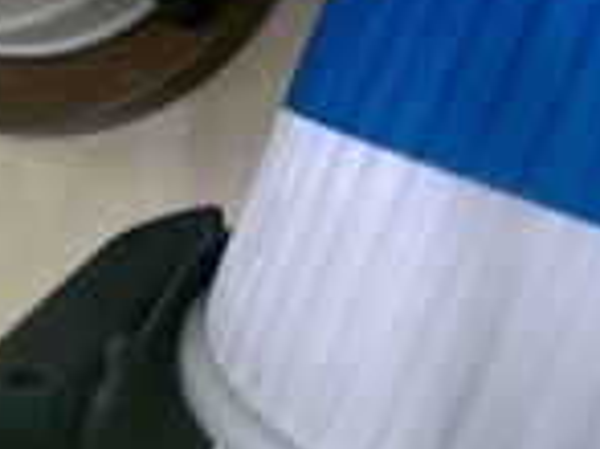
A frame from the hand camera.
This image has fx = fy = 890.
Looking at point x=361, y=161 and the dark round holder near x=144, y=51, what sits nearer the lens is point x=361, y=161.
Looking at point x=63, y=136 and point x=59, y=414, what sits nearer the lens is point x=59, y=414.
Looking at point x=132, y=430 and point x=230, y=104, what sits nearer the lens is point x=132, y=430.
